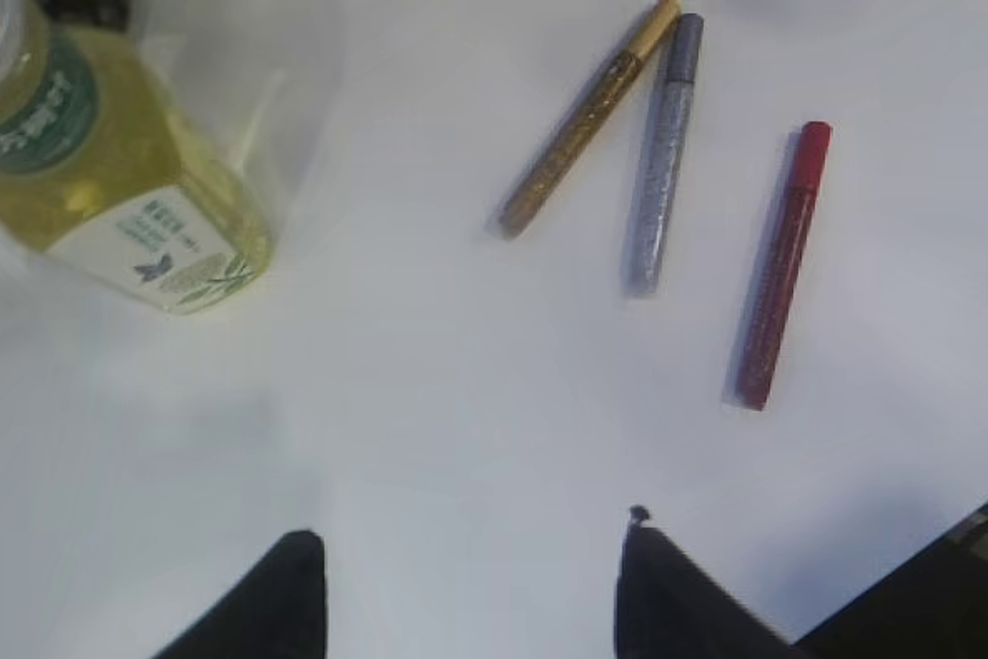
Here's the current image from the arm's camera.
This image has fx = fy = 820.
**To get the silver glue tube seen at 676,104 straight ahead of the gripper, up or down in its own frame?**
up

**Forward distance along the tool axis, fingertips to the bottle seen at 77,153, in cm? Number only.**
13.0

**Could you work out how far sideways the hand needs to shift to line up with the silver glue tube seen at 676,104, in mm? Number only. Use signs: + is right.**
94

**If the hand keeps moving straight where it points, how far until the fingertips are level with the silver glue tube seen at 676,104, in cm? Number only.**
28.7

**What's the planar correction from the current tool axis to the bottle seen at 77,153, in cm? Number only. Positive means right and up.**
(-10.7, 4.8)

